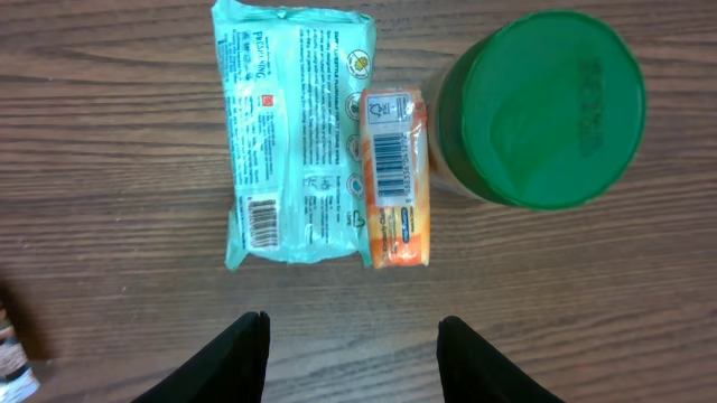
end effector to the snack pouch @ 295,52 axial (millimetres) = 103
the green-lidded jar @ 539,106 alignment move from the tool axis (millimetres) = 60 to the right and 50 up
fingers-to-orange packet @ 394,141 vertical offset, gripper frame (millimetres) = 32 up
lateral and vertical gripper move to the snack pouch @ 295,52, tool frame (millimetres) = 27 to the left and 64 up
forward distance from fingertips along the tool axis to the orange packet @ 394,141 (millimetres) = 69
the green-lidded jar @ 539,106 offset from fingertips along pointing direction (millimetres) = 49
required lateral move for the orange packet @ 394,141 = right
